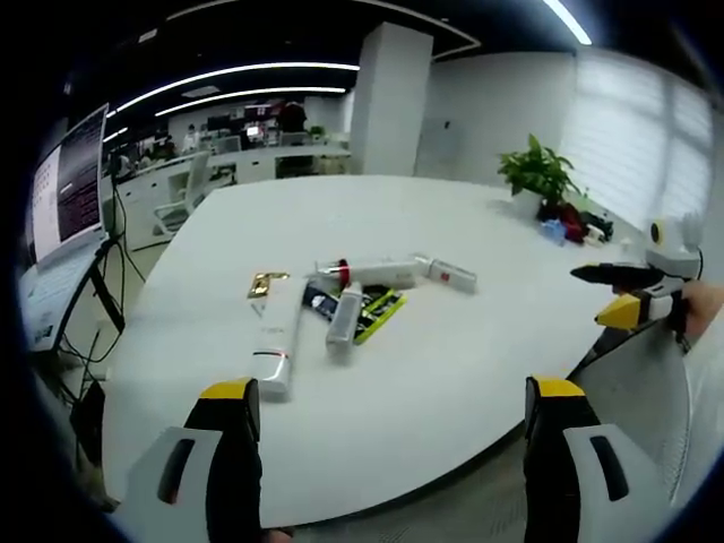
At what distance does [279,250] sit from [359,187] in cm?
56.6

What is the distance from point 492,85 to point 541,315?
3.043m

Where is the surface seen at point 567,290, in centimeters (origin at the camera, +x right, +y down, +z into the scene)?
(43.1, 2.8, 45.0)

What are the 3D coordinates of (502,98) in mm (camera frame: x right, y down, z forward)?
(1349, -2072, 1936)

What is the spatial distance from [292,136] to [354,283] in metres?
3.567

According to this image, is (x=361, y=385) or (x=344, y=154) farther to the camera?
(x=344, y=154)

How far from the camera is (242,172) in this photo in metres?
1.798

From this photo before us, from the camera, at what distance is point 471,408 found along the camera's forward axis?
0.222 metres

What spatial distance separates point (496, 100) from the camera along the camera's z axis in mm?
2011

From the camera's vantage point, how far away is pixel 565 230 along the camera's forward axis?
712 millimetres

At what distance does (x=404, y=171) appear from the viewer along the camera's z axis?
2.910 meters

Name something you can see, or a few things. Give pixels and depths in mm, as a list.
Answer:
- table (453, 351): 291 mm

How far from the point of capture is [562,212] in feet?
2.649

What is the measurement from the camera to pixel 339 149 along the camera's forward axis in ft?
8.018

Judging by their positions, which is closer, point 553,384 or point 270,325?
point 553,384

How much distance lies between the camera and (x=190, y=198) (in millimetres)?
1223

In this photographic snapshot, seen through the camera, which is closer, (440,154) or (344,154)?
(344,154)

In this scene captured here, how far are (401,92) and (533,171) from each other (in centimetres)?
220.0
